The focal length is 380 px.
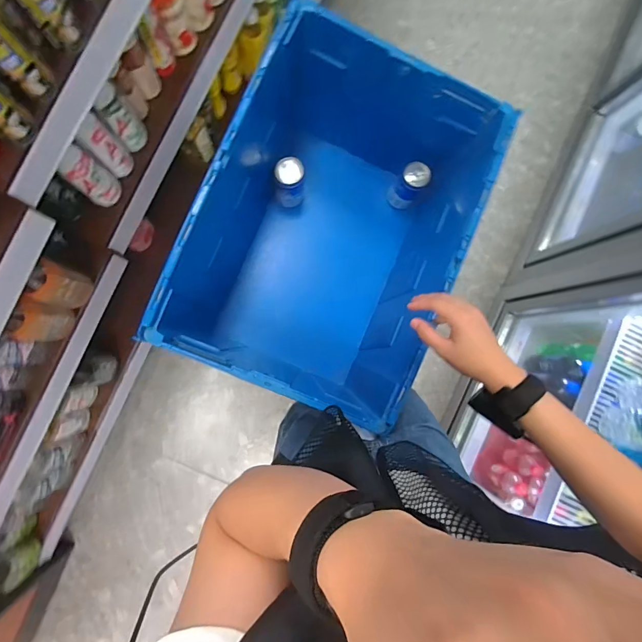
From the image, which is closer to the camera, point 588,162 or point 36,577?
point 36,577

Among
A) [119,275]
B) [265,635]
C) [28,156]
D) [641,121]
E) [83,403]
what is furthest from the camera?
[641,121]

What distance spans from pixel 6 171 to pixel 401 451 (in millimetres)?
669

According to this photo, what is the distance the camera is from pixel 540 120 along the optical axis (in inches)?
57.85

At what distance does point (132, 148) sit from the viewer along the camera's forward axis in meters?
0.819

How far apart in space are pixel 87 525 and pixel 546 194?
189.3cm

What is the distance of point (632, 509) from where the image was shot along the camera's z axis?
1.029 ft

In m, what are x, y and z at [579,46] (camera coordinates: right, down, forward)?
(0.976, -1.028, 1.445)

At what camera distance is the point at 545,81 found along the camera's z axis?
1467mm

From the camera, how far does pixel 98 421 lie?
1094 millimetres

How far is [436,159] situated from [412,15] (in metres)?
0.981

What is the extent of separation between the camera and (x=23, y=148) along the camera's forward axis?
0.540m

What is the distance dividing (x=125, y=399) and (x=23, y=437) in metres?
0.345

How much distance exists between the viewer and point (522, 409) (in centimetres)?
38.7

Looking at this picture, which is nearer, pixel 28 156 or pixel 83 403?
pixel 28 156

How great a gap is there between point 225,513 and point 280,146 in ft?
2.271

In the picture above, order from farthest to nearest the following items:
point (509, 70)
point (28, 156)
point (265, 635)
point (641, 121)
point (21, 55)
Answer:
point (509, 70), point (641, 121), point (28, 156), point (21, 55), point (265, 635)

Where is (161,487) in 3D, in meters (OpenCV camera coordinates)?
(-0.528, 0.554, 1.229)

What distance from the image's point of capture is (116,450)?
1.177 m

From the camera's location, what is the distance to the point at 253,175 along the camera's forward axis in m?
0.714

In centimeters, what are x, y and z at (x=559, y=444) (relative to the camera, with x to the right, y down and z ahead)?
(24.2, 12.6, 37.0)

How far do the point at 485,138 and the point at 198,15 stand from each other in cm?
65.9

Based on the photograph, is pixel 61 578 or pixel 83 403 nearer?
pixel 83 403
